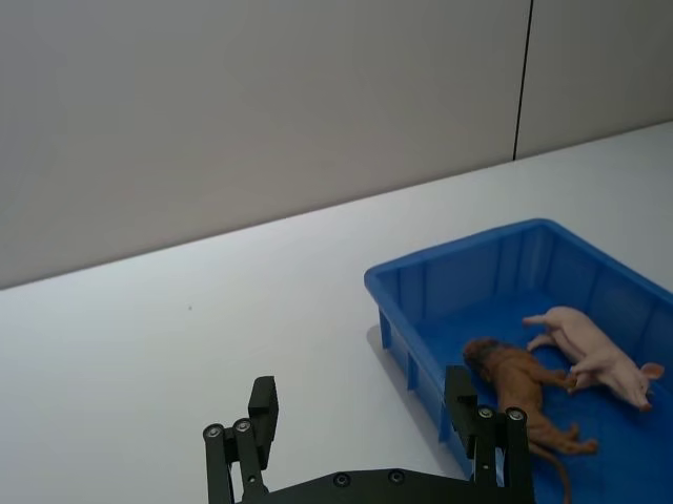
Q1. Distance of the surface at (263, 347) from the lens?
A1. The surface at (263, 347) sits 36.4 centimetres from the camera.

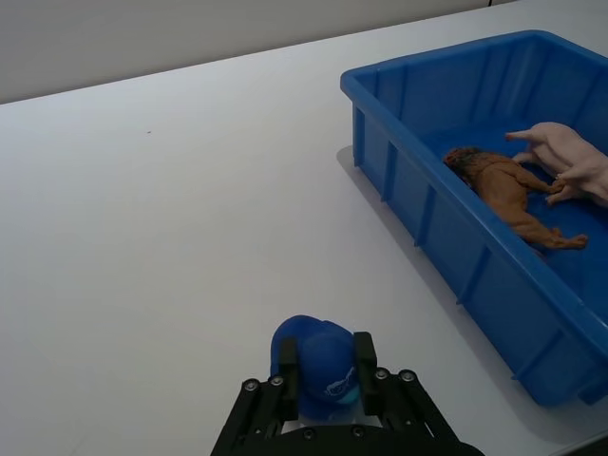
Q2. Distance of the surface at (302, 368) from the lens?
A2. The surface at (302, 368) sits 16.1 centimetres from the camera.

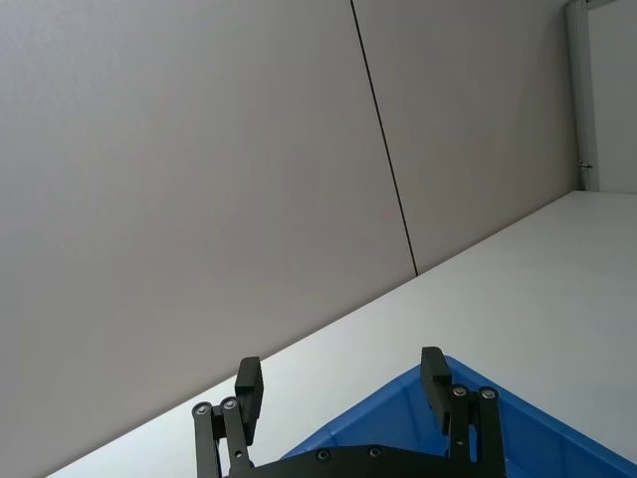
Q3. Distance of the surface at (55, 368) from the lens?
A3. The surface at (55, 368) sits 43.4 centimetres from the camera.

